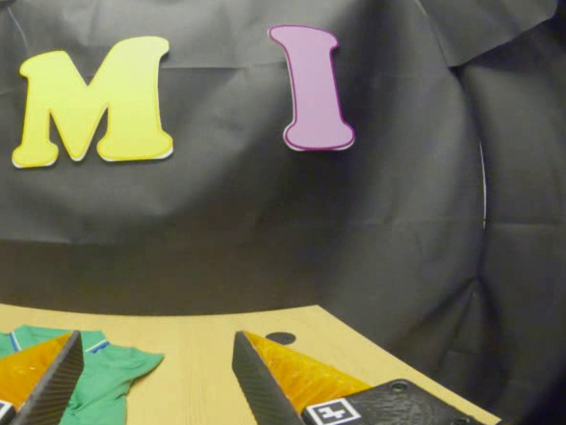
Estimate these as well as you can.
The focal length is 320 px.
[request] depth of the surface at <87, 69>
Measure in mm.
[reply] 489 mm
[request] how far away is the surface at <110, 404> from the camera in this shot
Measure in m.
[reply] 0.261 m
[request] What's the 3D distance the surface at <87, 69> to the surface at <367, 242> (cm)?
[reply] 73.0 cm
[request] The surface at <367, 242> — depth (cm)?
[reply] 64.8 cm
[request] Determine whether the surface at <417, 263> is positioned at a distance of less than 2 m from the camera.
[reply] yes
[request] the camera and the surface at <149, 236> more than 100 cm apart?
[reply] no
